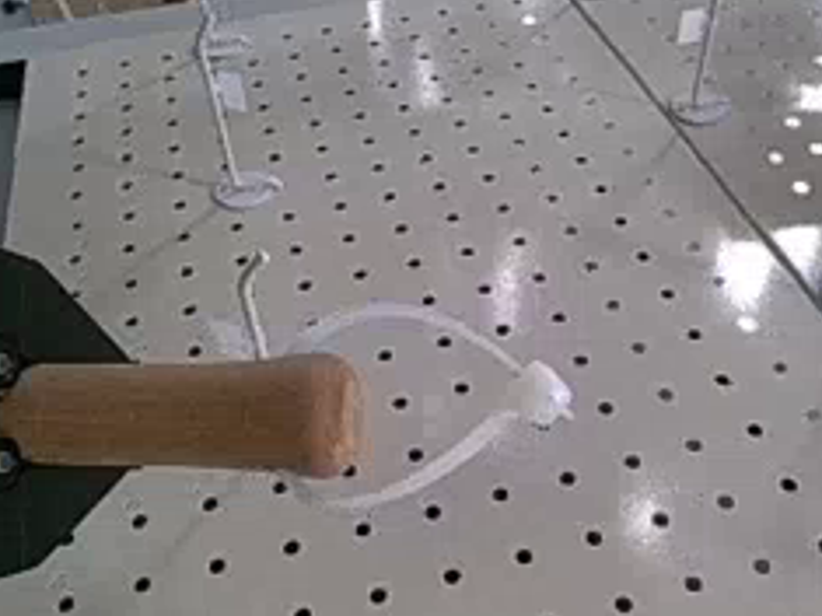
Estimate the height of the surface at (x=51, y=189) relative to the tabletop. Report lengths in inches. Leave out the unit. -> 0.0
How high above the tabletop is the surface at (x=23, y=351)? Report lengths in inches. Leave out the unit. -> 7.3
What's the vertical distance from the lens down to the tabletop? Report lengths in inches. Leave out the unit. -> 10.7
